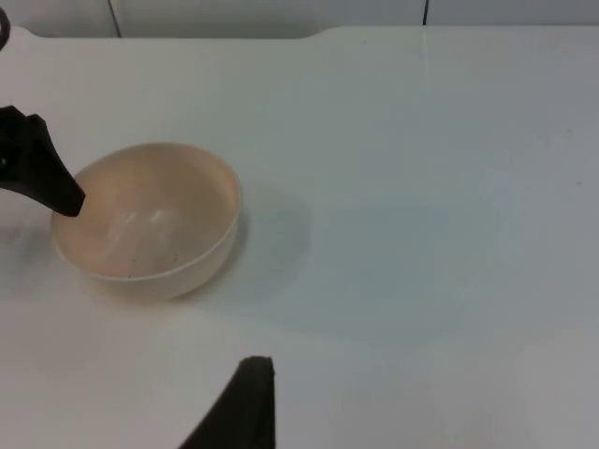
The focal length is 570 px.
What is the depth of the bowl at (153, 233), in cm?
47.0
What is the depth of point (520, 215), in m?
0.505
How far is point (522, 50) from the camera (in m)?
0.672
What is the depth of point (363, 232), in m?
0.502
